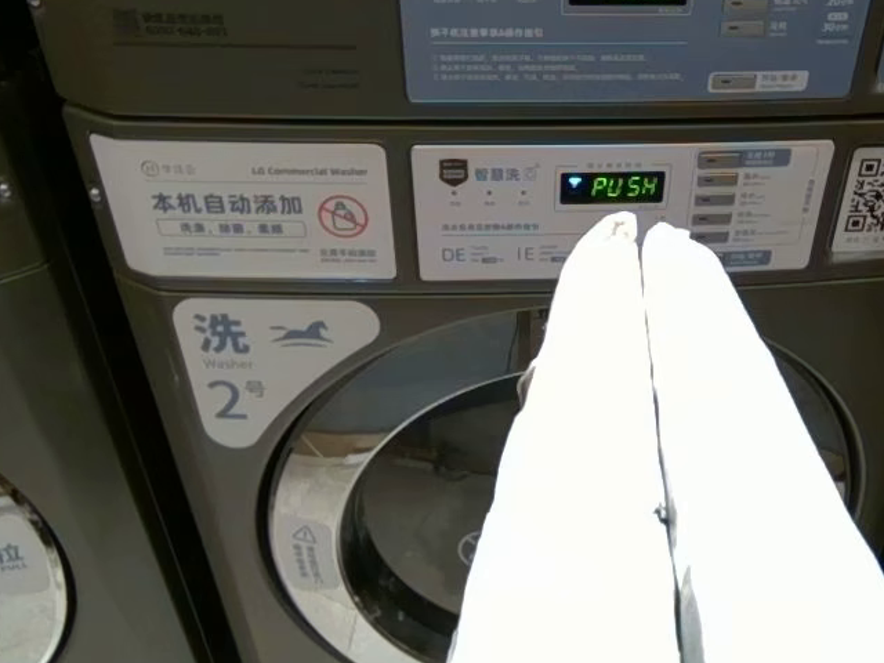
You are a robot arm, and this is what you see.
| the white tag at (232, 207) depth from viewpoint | 60 cm |
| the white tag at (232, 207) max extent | 19 cm |
